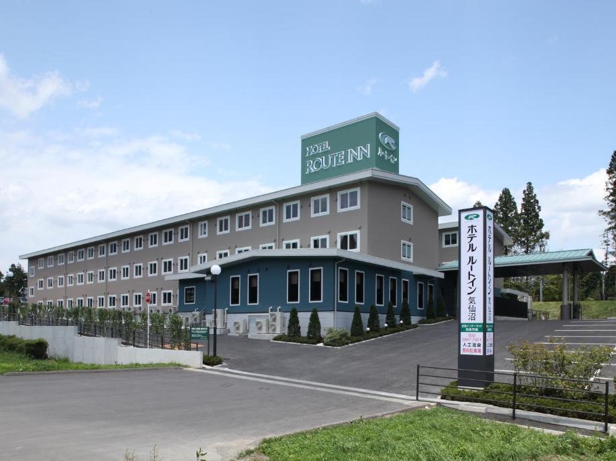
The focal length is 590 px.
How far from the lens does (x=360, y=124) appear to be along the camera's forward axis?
3913cm

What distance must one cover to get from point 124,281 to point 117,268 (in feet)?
6.49

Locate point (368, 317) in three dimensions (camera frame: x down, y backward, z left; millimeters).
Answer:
(4747, -31897, -3274)

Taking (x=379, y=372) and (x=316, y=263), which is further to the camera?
(x=316, y=263)

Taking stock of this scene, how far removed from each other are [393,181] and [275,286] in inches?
395

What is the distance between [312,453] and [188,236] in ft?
132

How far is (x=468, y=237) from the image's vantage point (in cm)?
1638

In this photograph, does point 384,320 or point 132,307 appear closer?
point 384,320

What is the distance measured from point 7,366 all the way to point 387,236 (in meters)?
22.4

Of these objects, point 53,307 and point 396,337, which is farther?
point 53,307

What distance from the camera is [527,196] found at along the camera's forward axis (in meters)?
74.5

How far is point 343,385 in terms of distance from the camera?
59.3 feet

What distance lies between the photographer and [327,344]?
2695 cm

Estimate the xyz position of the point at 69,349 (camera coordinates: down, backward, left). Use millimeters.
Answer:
(6181, -30272, 12363)

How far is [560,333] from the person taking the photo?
27.7 m

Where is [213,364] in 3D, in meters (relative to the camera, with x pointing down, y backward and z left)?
(5.21, -22.76, 3.69)

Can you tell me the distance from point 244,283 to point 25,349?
11.8 m

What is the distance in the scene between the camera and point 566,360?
1362cm

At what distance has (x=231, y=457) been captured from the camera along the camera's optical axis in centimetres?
788

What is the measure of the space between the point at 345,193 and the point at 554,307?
37.0 meters

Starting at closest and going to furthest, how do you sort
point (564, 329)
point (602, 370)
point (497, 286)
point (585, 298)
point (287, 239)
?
point (602, 370), point (564, 329), point (287, 239), point (497, 286), point (585, 298)

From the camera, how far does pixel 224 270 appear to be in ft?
114

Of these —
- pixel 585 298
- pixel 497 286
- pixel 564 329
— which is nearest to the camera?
pixel 564 329
